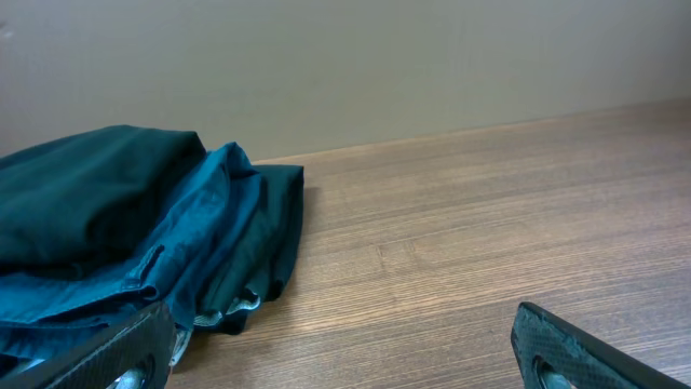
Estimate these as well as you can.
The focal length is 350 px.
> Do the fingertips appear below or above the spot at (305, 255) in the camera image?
Below
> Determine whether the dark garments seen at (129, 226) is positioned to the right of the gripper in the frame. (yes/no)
No
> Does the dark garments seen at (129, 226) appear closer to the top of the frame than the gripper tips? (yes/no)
Yes
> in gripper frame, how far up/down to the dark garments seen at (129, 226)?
Down by 0.069 meters
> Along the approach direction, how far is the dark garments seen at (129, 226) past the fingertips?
0.161 meters
